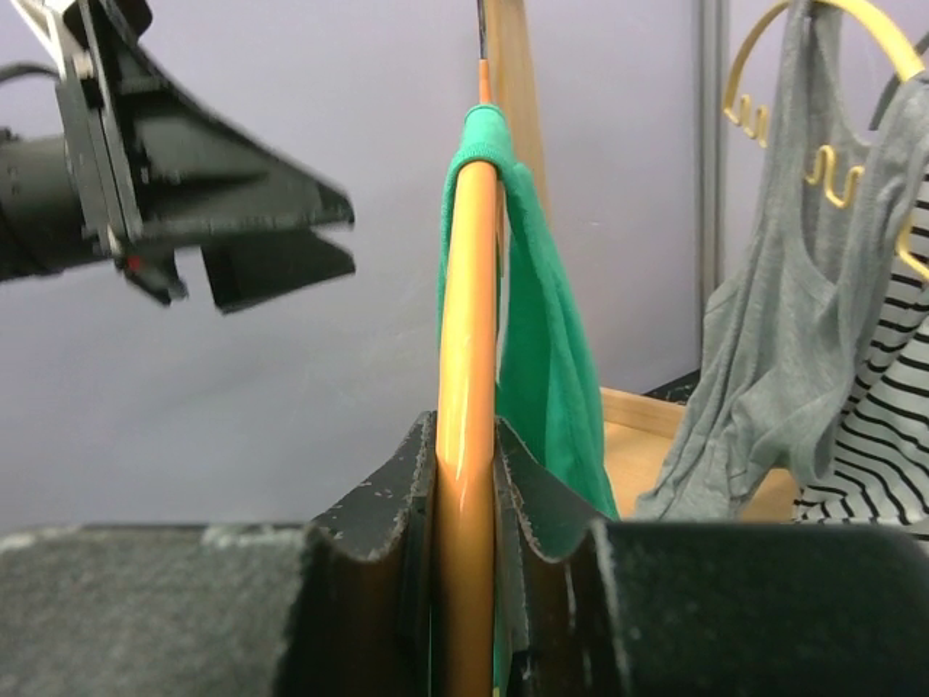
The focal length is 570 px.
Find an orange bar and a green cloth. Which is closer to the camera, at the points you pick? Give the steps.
Orange bar: at (469, 315), depth ~ 12.4 cm
Green cloth: at (549, 402), depth ~ 18.3 cm
Compare the depths: 12.4 < 18.3
Closer: orange bar
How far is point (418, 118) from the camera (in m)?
0.62
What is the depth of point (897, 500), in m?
0.40
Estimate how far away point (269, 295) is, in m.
0.31
